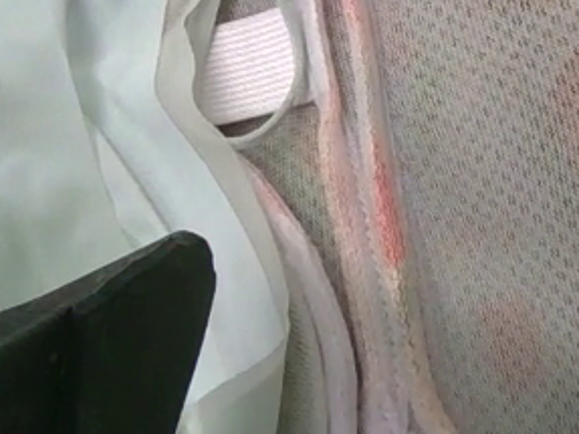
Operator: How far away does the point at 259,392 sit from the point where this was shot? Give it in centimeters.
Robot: 16.8 cm
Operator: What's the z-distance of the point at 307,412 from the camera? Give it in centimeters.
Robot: 17.5 cm
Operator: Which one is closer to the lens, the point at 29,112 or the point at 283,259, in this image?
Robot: The point at 283,259
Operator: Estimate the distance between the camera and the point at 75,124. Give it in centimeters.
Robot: 20.5 cm
